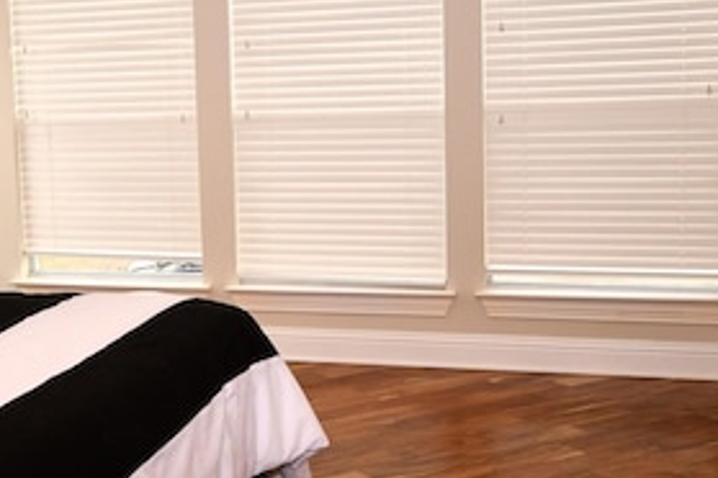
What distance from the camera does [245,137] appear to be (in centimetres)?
494

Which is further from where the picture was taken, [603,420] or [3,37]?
[3,37]

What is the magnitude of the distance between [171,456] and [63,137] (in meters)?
3.15

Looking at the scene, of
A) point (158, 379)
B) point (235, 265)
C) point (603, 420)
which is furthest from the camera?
point (235, 265)

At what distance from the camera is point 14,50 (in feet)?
16.6

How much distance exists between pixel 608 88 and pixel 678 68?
257mm

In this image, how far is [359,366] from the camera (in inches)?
192

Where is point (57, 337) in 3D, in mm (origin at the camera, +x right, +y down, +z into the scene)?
(-679, 226, 2485)

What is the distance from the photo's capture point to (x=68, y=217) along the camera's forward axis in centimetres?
517

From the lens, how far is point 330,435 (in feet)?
12.8

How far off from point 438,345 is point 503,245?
50cm

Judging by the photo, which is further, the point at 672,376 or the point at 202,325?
the point at 672,376

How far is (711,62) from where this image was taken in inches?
177

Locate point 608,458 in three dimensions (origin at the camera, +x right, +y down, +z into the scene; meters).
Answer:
(0.76, 0.69, 3.72)

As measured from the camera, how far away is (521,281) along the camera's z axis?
4.85 meters

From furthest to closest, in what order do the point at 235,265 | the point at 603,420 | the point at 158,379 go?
1. the point at 235,265
2. the point at 603,420
3. the point at 158,379

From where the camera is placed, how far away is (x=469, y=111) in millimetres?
4685

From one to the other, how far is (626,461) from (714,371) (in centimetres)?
111

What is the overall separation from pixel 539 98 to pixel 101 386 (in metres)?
2.87

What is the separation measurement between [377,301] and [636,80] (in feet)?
4.46

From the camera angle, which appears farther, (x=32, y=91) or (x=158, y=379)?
(x=32, y=91)

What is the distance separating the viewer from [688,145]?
14.9ft

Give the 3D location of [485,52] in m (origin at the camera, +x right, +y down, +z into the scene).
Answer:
(0.49, -0.75, 4.65)
